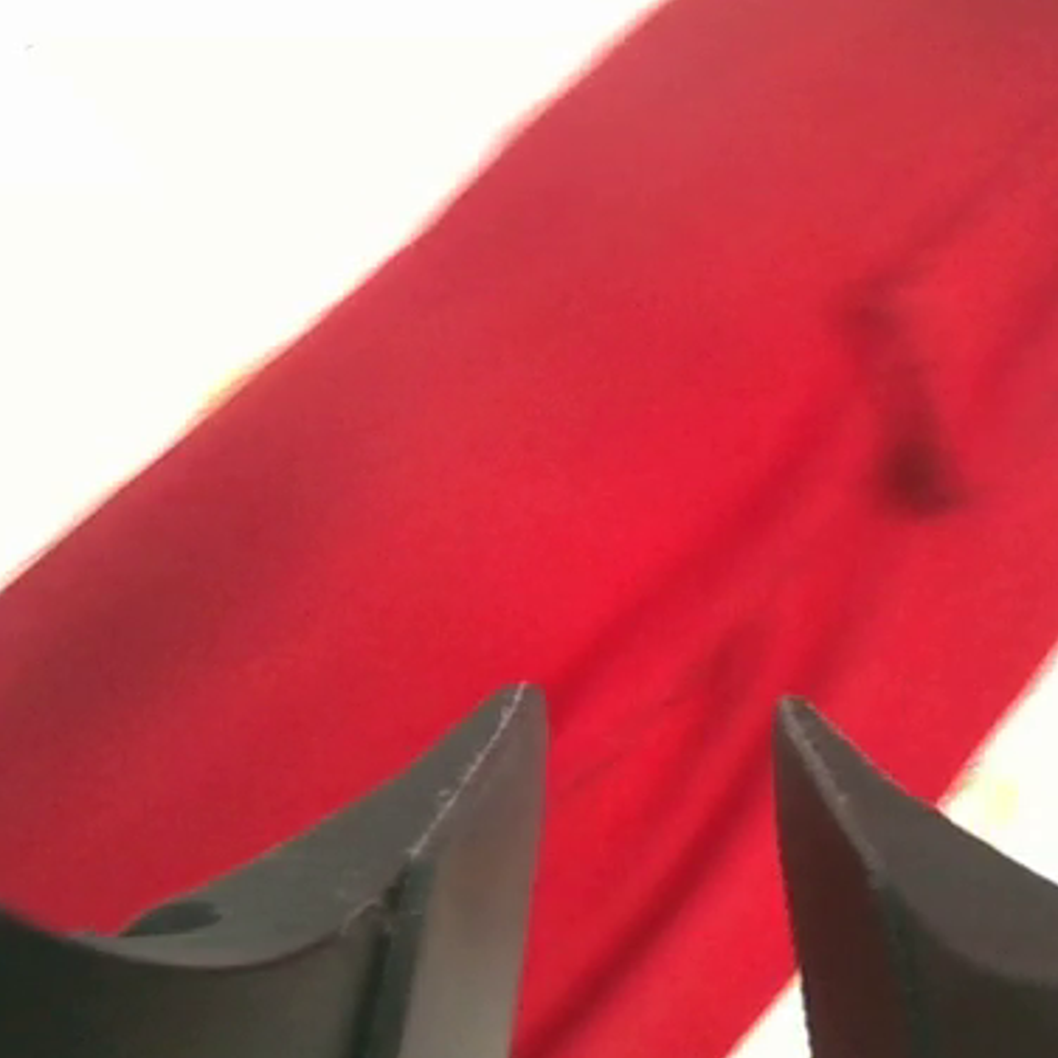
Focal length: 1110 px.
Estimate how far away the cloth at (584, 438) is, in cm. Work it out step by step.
Physical size ~ 20.6 cm
Edges: (406, 249), (911, 786)
Size in the image = sqrt((911 - 406)**2 + (786 - 249)**2) = 737 px
Distance from the camera = focal length * physical size / size in the image = 1110 * 20.6 / 737 = 31.0 cm
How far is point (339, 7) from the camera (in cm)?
24.4
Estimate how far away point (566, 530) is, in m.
0.280
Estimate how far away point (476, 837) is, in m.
0.100
